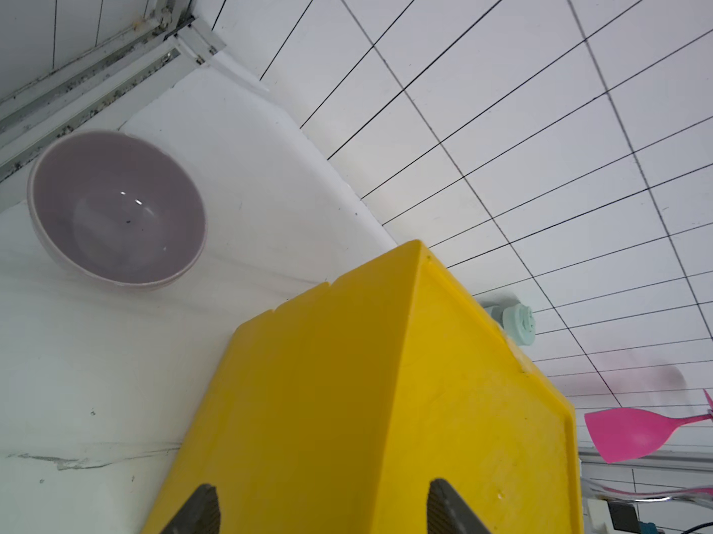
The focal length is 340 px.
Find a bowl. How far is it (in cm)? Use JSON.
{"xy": [115, 206], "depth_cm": 29.1}
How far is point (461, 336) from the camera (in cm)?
18.6
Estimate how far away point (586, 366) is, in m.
0.641
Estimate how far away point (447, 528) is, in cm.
7.8
